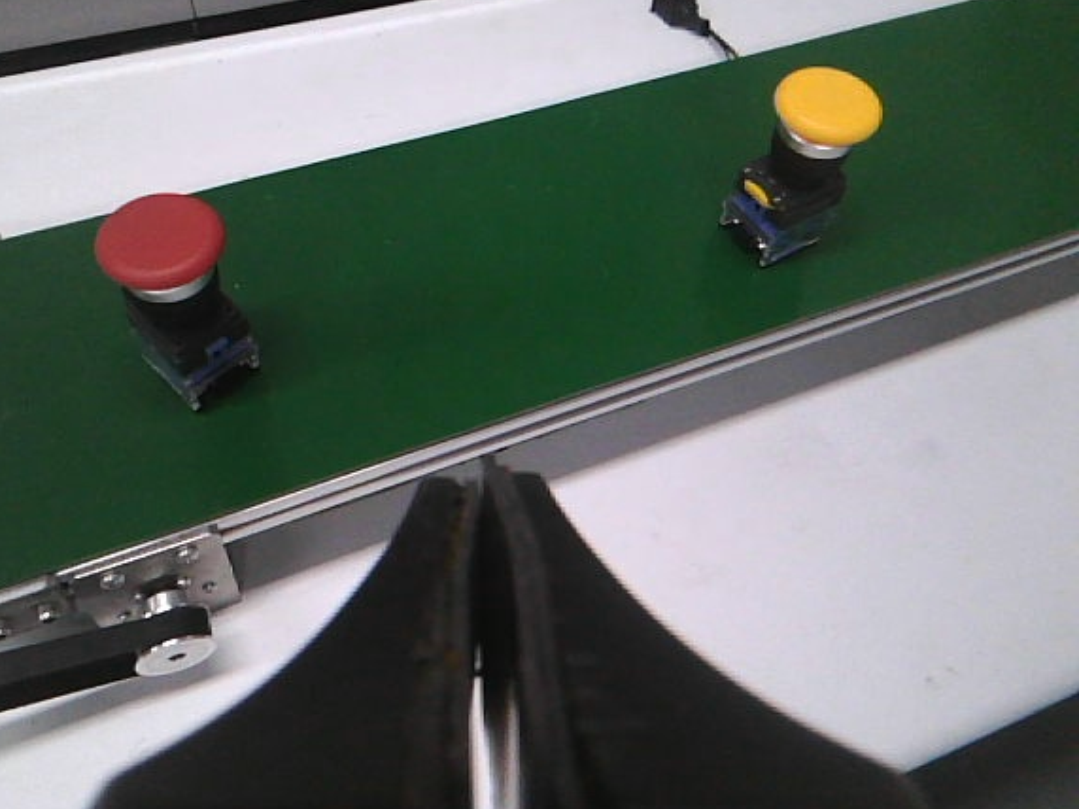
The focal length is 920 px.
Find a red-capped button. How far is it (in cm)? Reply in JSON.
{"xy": [161, 242], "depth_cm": 28.0}
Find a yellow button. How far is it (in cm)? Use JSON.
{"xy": [828, 106], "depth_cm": 32.9}
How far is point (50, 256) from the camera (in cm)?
37.1
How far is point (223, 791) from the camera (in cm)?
5.6
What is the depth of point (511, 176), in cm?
40.8
